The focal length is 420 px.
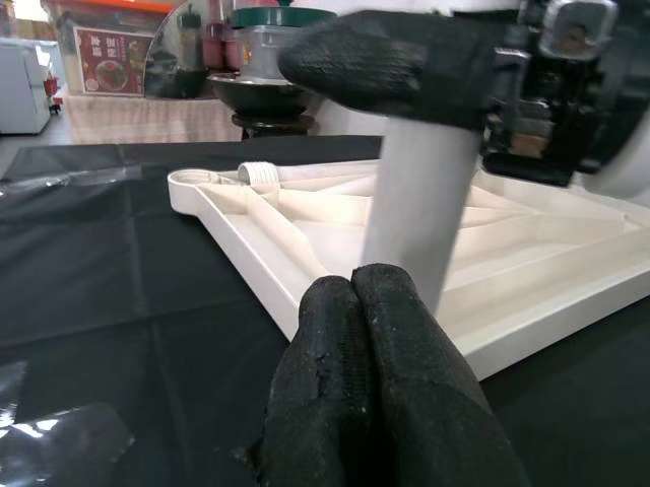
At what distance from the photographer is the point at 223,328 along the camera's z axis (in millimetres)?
283

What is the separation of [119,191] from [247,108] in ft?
2.203

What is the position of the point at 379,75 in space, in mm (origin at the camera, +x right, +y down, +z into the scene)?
(14, -48, 117)

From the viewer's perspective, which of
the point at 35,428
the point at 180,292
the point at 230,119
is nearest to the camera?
the point at 35,428

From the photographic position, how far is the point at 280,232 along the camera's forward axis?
0.331 meters

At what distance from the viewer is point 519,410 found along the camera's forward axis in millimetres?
231

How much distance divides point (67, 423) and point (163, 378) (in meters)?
0.049

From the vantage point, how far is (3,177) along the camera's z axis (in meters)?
0.509

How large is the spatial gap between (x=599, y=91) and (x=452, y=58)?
37 mm

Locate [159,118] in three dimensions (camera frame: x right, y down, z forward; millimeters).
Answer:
(-493, -366, 1204)

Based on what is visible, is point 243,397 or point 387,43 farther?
point 243,397

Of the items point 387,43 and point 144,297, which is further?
point 144,297

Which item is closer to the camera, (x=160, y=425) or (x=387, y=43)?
(x=387, y=43)

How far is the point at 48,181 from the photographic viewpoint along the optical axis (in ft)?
1.666

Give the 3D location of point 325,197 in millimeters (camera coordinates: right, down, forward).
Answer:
(-4, -43, 386)

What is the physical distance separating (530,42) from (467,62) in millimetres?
15

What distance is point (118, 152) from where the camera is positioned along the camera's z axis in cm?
64.4

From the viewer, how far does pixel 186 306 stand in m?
0.302

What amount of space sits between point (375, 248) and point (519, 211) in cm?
30.7

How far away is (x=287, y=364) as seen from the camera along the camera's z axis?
68 mm

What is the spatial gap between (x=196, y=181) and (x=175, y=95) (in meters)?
0.942

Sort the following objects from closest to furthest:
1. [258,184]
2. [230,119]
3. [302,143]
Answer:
1. [258,184]
2. [302,143]
3. [230,119]

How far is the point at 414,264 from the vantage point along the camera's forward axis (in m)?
0.143
